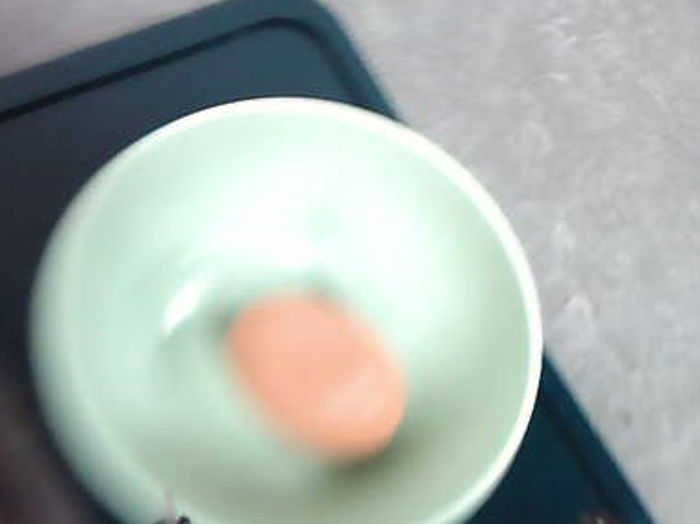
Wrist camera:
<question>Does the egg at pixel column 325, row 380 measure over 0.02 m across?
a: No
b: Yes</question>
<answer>b</answer>
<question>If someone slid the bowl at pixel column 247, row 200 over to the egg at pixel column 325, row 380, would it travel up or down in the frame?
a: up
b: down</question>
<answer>b</answer>
